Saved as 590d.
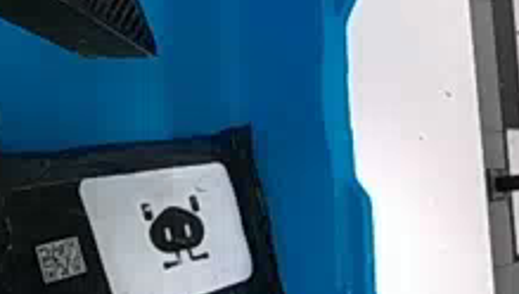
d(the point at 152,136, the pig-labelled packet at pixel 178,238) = 0.058m
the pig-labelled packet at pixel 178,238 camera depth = 0.215m
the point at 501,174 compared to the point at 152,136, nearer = the point at 152,136
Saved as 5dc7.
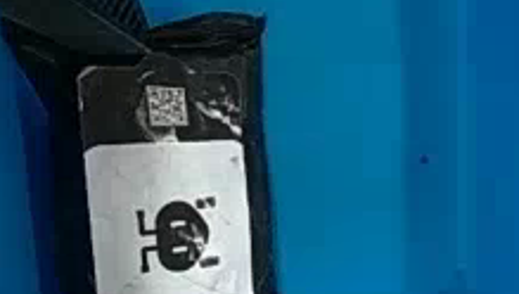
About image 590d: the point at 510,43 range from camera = 1.635m
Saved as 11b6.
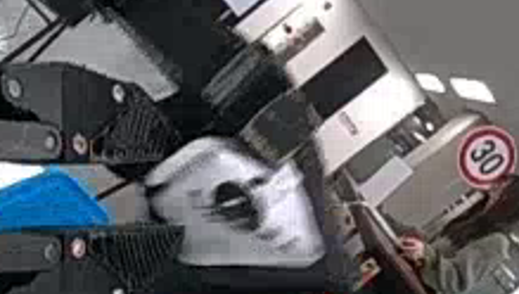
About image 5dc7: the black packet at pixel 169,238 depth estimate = 0.184m
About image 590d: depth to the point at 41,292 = 0.183m
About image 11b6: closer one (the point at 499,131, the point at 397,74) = the point at 499,131
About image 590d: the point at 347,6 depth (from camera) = 0.231m
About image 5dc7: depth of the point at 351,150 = 0.235m
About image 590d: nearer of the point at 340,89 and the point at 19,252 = the point at 19,252
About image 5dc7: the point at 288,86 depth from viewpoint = 0.230m
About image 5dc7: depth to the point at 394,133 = 0.240m
